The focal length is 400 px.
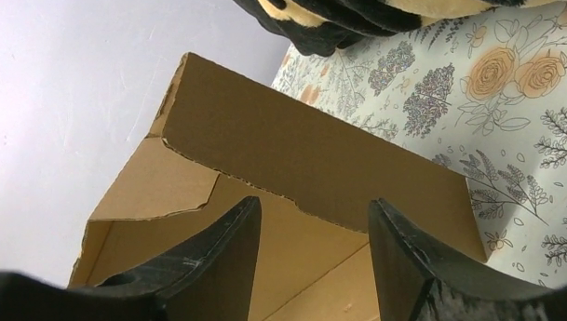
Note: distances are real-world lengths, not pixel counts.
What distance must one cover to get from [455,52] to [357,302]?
205 millimetres

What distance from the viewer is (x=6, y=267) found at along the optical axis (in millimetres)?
863

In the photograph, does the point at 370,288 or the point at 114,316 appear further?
the point at 370,288

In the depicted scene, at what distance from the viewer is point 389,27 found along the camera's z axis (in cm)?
26.5

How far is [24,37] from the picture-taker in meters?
0.758

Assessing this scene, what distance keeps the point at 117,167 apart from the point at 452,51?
73.3 cm

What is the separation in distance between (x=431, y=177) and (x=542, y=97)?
0.077 meters

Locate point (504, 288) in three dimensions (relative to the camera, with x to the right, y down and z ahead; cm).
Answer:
(3.7, 2.2, 6.5)

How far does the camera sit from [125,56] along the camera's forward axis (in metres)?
0.802

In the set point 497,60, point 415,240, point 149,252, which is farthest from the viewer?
point 497,60

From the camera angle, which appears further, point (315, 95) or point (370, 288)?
point (315, 95)

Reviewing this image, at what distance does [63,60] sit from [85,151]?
17.7 centimetres

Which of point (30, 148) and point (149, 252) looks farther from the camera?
point (30, 148)

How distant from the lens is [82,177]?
2.780 ft

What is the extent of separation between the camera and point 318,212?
0.169m

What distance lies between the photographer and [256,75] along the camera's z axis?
867 mm

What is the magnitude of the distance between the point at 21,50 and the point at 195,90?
2.483 feet

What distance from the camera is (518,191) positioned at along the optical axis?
205 mm

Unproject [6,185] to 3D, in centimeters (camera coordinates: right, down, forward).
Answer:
(-53.5, 4.9, 82.1)

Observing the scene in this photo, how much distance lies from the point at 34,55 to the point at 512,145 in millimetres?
825

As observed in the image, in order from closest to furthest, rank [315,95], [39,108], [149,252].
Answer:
[149,252]
[315,95]
[39,108]

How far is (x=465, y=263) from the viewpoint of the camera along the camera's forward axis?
0.273ft

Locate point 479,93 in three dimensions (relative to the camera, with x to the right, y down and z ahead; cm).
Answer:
(13.2, -4.5, 25.9)
